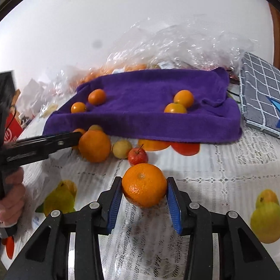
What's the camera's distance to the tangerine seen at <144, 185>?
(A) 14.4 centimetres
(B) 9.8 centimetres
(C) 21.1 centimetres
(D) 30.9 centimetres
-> (B) 9.8 centimetres
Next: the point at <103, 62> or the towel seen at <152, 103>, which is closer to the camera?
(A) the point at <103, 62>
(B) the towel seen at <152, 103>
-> (B) the towel seen at <152, 103>
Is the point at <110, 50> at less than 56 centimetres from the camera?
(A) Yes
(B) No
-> (A) Yes
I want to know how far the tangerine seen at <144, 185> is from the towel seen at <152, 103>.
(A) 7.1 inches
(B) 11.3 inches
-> (A) 7.1 inches
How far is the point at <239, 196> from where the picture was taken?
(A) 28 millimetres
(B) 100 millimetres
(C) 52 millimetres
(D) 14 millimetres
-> (B) 100 millimetres
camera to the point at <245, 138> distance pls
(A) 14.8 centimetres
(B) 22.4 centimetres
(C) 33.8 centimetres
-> (A) 14.8 centimetres
